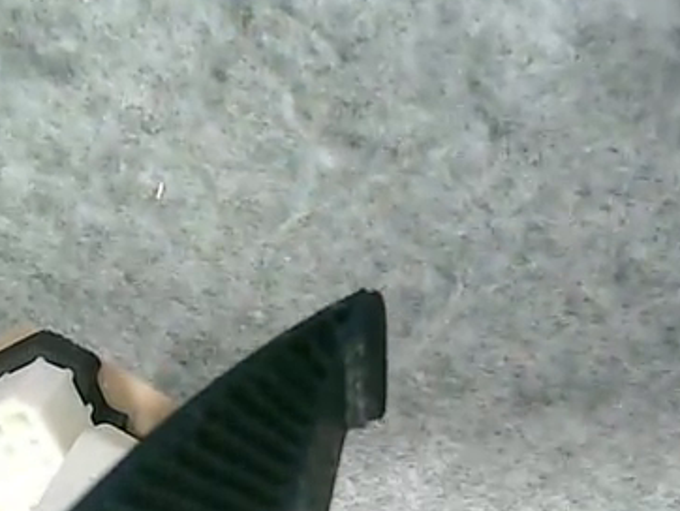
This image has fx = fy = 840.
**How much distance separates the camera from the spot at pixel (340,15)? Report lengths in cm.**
15.8

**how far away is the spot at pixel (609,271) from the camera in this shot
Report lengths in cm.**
17.9

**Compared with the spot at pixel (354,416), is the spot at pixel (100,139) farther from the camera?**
Yes

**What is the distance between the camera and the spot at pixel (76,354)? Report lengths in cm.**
24.5

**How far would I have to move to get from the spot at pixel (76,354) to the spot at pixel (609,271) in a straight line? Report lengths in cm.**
14.6

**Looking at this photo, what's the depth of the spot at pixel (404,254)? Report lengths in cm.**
19.1

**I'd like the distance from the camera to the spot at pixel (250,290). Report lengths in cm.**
21.1

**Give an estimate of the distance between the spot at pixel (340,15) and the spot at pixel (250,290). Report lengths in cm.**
7.8

